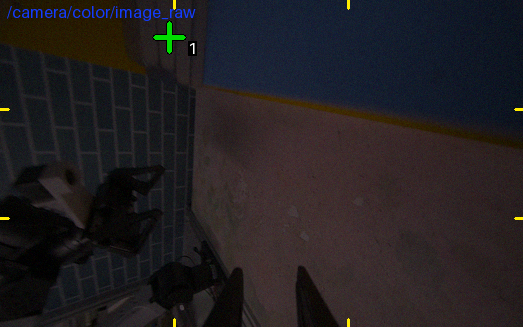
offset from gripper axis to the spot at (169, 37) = 0.059 meters left and 0.106 meters up.
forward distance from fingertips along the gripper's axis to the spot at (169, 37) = 0.078 meters.
